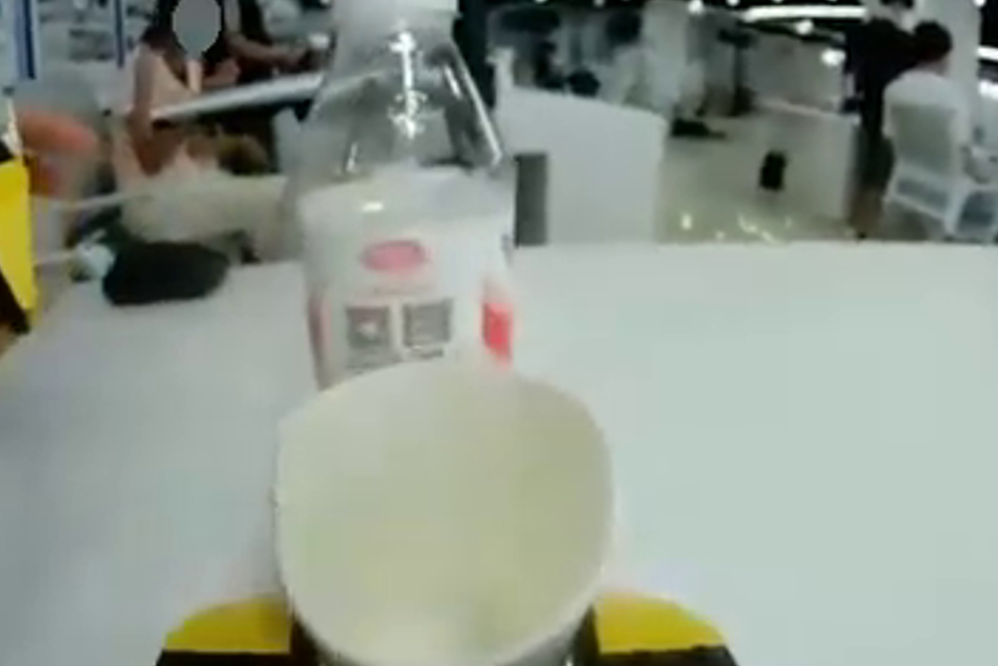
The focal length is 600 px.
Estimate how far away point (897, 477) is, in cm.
19.8
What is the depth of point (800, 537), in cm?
17.8
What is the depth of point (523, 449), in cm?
10.6
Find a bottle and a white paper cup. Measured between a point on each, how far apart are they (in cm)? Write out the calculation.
Bottle: pixel (406, 205), depth ≈ 13.4 cm
White paper cup: pixel (443, 488), depth ≈ 9.8 cm
Offset across the image ≈ 5.6 cm
Depth offset = 13.4 − 9.8 = 3.6 cm
Total distance = √(offset across the image² + depth offset²) = √(5.6² + 3.6²) = 6.7 cm
